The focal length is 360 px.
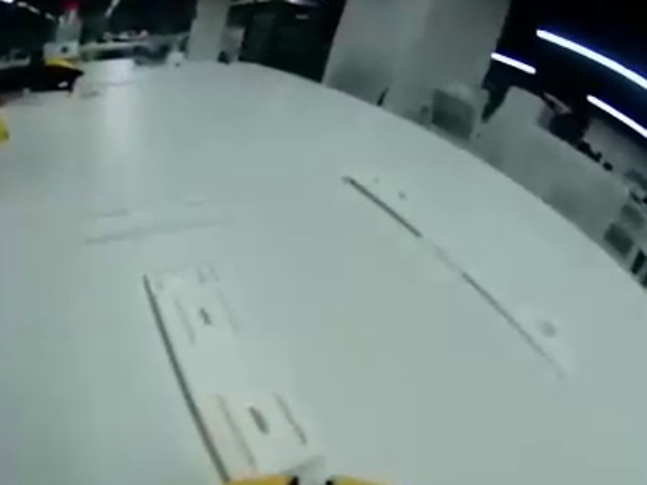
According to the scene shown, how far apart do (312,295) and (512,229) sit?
13.29 inches

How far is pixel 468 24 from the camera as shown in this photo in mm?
2553

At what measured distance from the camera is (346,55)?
299.9 cm

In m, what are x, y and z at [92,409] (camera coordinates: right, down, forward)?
(-0.091, 0.062, 0.107)

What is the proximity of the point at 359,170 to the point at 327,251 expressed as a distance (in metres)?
0.203

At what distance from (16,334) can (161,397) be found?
0.286ft

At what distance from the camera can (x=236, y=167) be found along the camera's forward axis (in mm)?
339

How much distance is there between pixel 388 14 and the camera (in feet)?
8.430

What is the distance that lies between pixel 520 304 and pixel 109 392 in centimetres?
29.2

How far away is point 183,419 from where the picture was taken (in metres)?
0.117

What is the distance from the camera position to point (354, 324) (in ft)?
0.621

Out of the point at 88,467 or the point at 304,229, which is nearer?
the point at 88,467

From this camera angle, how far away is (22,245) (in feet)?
0.571

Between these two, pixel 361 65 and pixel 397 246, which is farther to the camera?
pixel 361 65

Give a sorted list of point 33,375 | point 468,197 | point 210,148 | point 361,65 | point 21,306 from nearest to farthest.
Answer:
point 33,375, point 21,306, point 210,148, point 468,197, point 361,65

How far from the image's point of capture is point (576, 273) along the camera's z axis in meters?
0.386

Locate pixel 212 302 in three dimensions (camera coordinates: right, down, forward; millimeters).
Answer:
(-57, 30, 175)

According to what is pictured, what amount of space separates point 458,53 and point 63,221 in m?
3.304

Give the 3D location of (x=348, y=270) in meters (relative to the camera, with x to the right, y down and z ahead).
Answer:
(0.016, 0.018, 0.232)

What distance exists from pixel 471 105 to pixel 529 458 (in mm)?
2606

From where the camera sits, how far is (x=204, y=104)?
574 mm

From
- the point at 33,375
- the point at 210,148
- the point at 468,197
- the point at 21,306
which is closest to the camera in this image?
the point at 33,375

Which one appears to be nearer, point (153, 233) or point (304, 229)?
point (153, 233)
